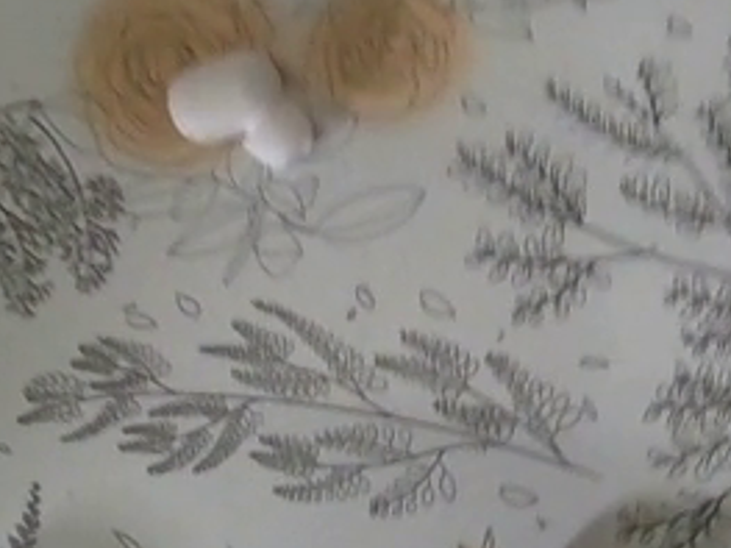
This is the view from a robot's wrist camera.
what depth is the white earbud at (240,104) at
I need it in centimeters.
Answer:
Roughly 19.5cm from the viewpoint.
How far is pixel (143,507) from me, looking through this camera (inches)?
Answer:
8.3in.
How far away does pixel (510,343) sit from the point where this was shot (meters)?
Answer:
0.199m, roughly.
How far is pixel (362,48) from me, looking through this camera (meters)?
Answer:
Maybe 0.204m.
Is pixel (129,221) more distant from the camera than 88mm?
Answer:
yep
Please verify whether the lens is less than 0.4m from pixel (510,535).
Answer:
yep
